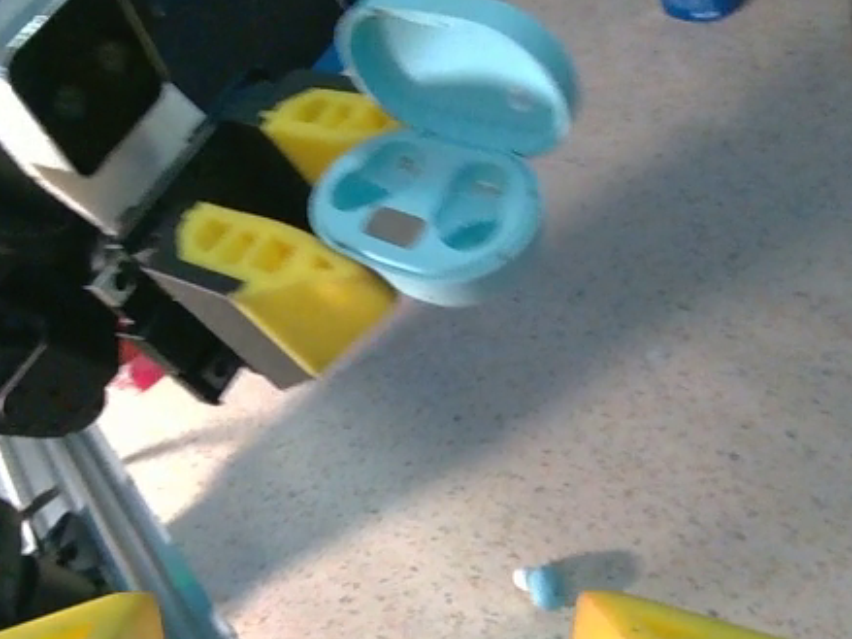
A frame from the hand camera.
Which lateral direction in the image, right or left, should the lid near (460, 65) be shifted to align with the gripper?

left

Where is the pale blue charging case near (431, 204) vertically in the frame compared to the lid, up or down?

down

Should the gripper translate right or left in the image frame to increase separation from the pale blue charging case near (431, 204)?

left

